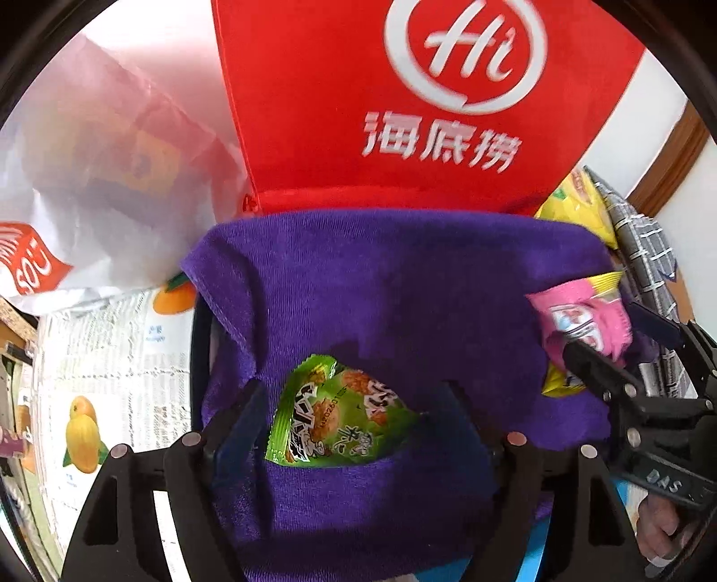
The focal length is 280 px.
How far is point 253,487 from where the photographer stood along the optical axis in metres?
0.117

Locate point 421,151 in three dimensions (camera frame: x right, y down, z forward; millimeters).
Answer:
(38, -91, 134)

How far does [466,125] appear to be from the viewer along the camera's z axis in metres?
0.115

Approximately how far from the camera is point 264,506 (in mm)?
117

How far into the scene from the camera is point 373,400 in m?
0.114

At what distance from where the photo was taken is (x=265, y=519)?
0.113 metres

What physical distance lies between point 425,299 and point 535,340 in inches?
3.59

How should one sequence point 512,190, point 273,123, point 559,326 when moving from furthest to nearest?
point 512,190 → point 559,326 → point 273,123

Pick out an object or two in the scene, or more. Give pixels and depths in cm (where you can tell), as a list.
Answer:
- white plastic bag (90, 179)
- green snack packet (341, 425): 10.7 cm
- fruit-print table cover (103, 358)
- purple cloth (403, 278): 18.3 cm

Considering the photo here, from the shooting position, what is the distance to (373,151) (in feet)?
0.439

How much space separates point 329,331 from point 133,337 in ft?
0.492

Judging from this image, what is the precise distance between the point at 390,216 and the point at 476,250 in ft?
0.250

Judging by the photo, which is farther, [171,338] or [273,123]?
[171,338]

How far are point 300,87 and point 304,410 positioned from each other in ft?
0.486

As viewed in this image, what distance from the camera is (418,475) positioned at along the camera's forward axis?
13.3cm

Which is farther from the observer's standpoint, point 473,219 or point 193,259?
point 473,219

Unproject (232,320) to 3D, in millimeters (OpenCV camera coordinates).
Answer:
(-69, 5, 147)

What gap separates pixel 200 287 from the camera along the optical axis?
0.139 m
